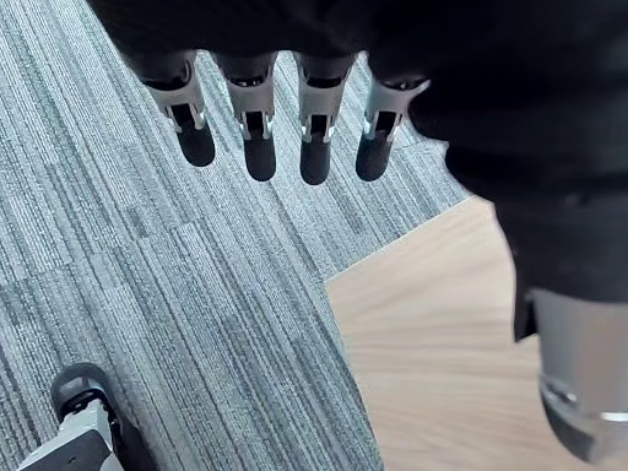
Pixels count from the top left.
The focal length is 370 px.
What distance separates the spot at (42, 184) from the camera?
About 49.2 centimeters.

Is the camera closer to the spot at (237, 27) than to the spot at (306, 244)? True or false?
True.

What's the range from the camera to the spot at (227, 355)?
About 50.4 centimeters.

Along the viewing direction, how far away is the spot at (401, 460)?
About 44.0 centimeters.

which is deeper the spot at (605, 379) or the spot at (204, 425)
The spot at (204, 425).

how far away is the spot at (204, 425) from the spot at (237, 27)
About 50.1 centimeters.

